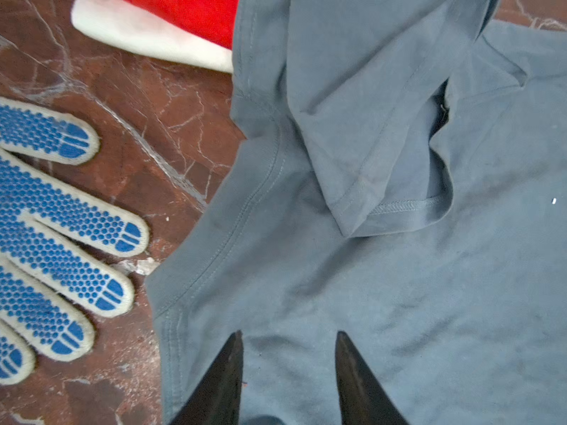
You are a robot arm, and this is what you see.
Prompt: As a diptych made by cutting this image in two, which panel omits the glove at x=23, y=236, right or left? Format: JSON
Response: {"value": "right"}

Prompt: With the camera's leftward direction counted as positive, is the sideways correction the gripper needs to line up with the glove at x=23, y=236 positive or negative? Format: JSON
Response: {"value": "positive"}

